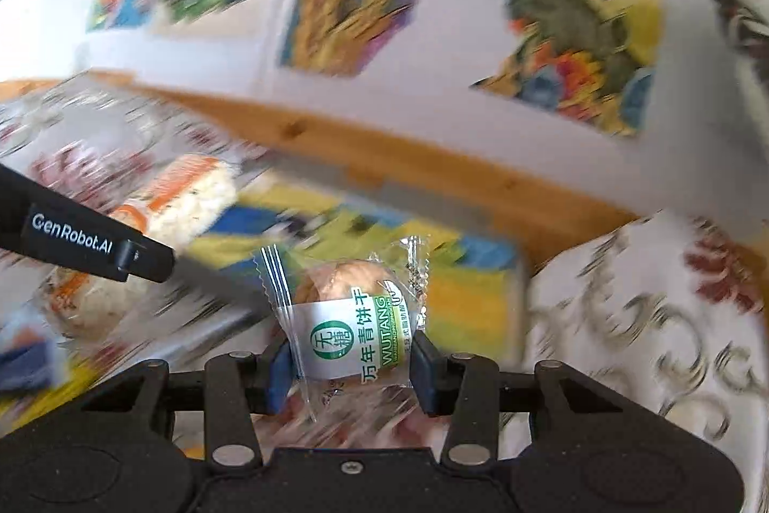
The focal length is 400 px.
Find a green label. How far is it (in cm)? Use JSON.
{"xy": [331, 338], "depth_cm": 12.3}
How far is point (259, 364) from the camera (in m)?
0.098
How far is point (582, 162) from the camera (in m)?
0.470
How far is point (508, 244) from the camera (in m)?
0.458
